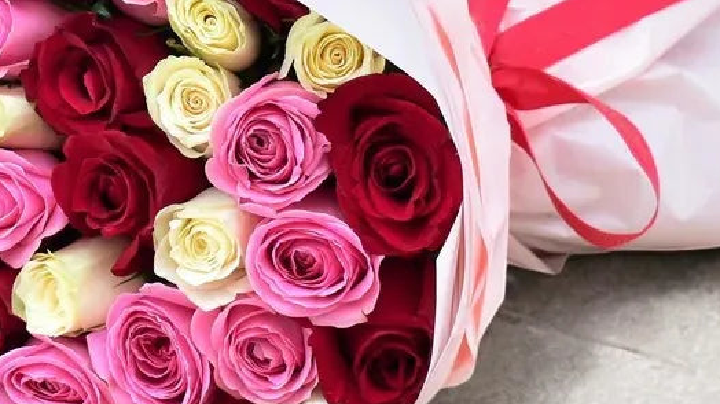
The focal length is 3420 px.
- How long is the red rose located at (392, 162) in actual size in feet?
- Approximately 0.2 feet.
